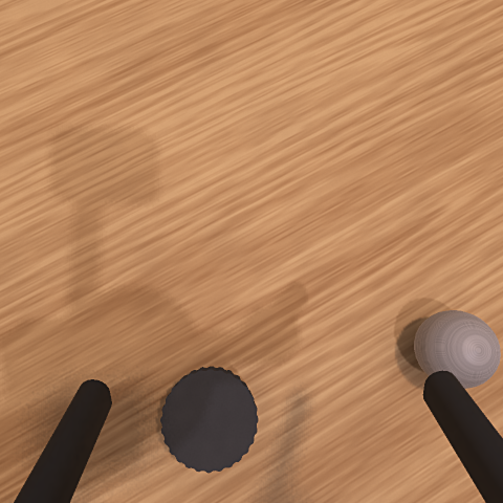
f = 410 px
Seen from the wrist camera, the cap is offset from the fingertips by 25 mm to the left.
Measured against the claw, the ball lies right.
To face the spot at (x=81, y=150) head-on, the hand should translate 113 mm to the left and 59 mm up.
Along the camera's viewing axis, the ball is 212 mm out.
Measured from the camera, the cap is 218 mm away.
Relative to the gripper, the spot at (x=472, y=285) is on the right.
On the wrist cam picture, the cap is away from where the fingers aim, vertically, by 69 mm down.
